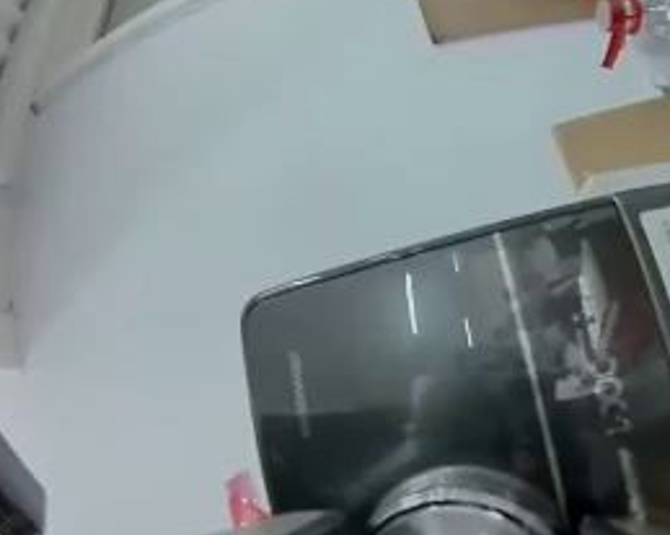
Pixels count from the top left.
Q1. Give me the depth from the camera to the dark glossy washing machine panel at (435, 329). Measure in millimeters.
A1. From the lens, the dark glossy washing machine panel at (435, 329) is about 100 millimeters away.

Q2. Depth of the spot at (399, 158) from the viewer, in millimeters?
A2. Relative to the camera, the spot at (399, 158) sits at a depth of 967 millimeters.

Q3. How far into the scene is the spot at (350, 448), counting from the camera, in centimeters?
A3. The estimated depth of the spot at (350, 448) from the camera is 10.0 centimeters.

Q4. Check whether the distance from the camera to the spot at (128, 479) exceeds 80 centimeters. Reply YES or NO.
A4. YES

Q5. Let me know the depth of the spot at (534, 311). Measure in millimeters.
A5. The distance from the camera to the spot at (534, 311) is 90 millimeters.

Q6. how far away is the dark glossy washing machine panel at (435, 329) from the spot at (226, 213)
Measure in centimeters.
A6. As the crow flies, the spot at (226, 213) to the dark glossy washing machine panel at (435, 329) is 107.6 centimeters.

